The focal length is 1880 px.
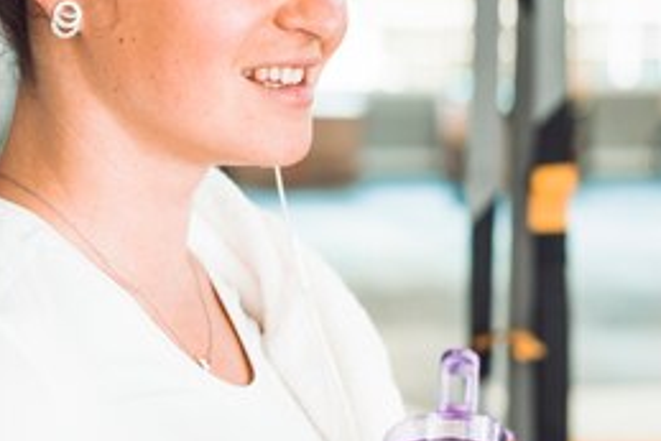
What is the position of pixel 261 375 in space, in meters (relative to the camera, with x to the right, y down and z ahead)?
(-0.04, 0.09, 1.11)

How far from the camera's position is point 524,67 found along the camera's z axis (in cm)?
189

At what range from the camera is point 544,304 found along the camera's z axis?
1.89 metres

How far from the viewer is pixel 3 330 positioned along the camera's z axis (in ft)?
2.97

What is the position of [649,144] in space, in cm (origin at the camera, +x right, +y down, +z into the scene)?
(235, -57, 1374)

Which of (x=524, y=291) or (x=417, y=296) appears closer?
(x=524, y=291)

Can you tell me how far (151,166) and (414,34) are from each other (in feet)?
44.6

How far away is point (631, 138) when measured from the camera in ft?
45.2

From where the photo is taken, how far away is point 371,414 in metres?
1.15

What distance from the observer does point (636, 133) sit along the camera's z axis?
1375 centimetres

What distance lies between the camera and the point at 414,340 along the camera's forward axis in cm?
704

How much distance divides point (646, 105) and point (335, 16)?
12951mm

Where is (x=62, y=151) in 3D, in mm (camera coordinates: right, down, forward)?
(-145, -37, 1036)

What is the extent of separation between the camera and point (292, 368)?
1138mm

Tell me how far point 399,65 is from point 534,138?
12635 millimetres

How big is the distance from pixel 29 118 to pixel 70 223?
0.07m

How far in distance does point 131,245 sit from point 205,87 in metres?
0.11

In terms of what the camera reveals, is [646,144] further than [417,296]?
Yes

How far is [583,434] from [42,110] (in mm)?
4337

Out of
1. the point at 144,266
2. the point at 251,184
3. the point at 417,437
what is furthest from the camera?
the point at 251,184

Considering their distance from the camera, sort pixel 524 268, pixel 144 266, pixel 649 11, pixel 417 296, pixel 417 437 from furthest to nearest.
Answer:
pixel 649 11
pixel 417 296
pixel 524 268
pixel 144 266
pixel 417 437

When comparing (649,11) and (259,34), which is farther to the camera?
(649,11)

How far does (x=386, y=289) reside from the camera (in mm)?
8253
